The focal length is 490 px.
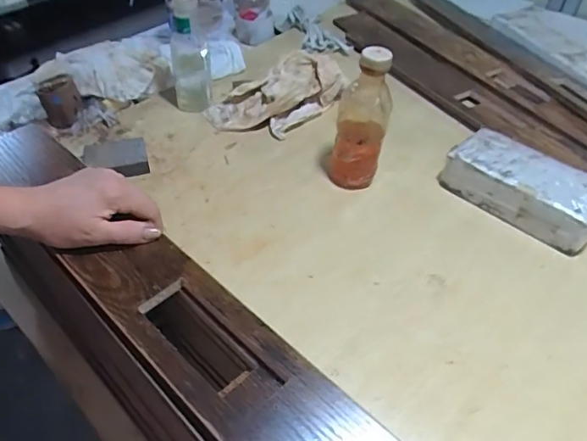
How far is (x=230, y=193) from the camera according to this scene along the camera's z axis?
73.5 cm

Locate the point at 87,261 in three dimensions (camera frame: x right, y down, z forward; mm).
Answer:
(-182, 36, 421)

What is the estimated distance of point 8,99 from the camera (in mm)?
897

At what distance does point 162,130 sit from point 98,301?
20.11 inches

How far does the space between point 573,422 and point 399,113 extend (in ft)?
1.925

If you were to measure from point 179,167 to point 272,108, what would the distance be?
0.653ft

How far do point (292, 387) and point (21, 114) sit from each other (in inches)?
32.14

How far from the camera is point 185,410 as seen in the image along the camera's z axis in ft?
1.105

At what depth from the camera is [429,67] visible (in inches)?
39.82

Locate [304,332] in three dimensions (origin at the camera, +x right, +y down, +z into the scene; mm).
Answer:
(12, 132, 577)

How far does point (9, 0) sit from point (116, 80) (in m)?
0.727

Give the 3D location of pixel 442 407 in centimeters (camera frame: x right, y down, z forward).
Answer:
(15.5, 19.5, 52.4)

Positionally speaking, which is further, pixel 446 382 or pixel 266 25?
pixel 266 25

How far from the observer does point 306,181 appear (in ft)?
2.483

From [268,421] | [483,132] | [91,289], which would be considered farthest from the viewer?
[483,132]

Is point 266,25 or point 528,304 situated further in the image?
point 266,25

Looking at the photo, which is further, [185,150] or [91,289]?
[185,150]

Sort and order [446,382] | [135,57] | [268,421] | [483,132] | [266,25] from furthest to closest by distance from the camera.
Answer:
[266,25] → [135,57] → [483,132] → [446,382] → [268,421]

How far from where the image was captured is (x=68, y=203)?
0.413m

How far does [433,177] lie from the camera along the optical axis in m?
0.784

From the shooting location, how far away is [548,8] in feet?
4.158

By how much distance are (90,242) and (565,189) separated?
1.945 ft

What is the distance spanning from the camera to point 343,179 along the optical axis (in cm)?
73.1
